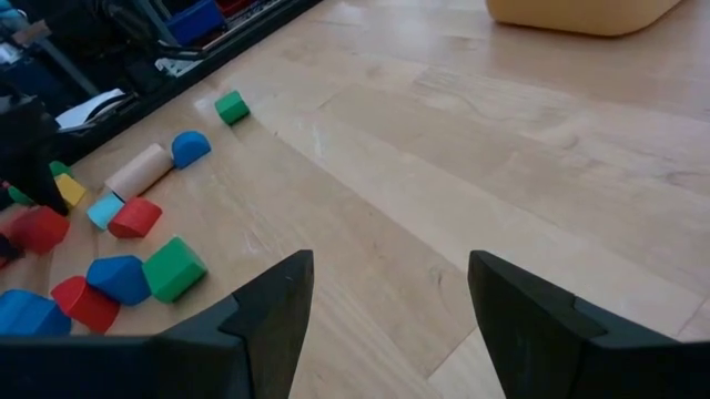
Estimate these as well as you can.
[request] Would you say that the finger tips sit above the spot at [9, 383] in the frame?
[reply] yes
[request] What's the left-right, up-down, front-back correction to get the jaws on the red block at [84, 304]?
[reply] left 184 mm; down 86 mm; forward 95 mm
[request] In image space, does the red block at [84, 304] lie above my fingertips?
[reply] no
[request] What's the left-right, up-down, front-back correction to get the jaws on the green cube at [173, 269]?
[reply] left 125 mm; down 64 mm; forward 100 mm
